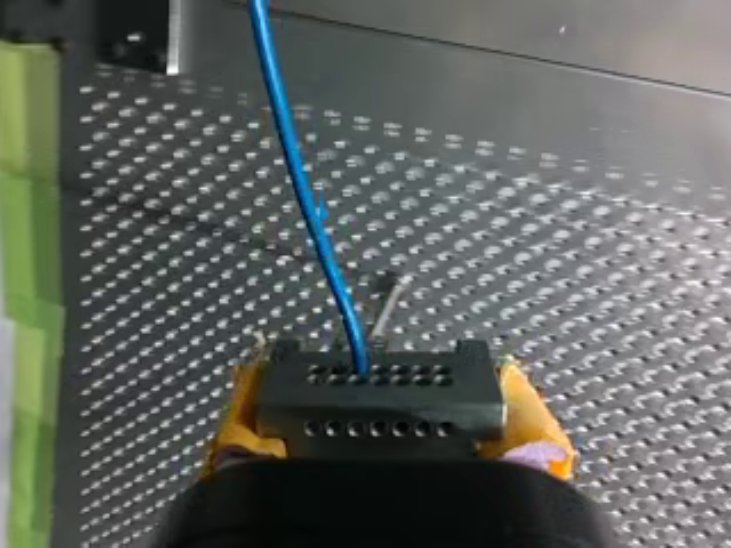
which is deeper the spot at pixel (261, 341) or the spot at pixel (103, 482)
spot at pixel (103, 482)
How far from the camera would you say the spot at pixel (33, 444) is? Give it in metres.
0.591
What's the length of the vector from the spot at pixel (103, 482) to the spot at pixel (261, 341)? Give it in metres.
0.215
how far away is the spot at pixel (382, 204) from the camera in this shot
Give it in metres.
0.460
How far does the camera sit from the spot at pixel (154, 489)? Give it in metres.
0.581
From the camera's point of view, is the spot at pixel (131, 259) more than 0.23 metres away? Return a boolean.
true
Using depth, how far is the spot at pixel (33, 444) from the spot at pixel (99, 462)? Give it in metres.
0.062
